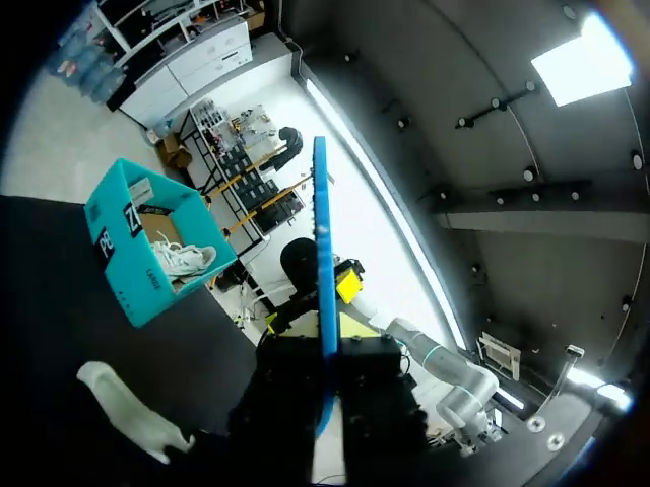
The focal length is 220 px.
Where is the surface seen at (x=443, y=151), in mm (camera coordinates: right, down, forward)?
(1578, -1209, 2584)

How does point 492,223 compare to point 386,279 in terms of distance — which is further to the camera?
point 386,279

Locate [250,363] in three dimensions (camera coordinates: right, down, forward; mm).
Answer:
(-258, 400, 548)

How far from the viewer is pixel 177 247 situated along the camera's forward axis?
1.439ft

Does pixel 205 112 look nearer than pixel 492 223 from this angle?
No

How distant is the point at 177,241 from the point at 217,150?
2586 millimetres

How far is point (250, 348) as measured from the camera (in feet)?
2.029

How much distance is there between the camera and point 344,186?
3.274 metres

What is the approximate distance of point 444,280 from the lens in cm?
340.8

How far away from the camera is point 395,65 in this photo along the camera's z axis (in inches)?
85.23

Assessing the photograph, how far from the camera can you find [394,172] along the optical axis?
3176 mm

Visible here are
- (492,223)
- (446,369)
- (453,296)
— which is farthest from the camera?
(453,296)

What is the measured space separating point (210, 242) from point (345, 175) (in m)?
2.889

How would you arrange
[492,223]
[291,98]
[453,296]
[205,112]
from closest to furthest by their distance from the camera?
[492,223] → [205,112] → [291,98] → [453,296]

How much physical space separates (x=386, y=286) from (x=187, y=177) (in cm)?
379.9

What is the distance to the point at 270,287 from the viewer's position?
3.207 meters

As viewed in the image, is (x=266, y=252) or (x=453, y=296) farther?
(x=453, y=296)

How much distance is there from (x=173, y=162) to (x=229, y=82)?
1461 mm

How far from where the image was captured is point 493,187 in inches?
83.98

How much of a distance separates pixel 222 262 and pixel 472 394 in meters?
0.849

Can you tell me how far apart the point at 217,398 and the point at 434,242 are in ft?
11.809

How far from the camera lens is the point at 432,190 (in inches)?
127.42

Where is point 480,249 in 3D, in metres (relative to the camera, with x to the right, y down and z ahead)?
(2.508, 0.216, 2.985)
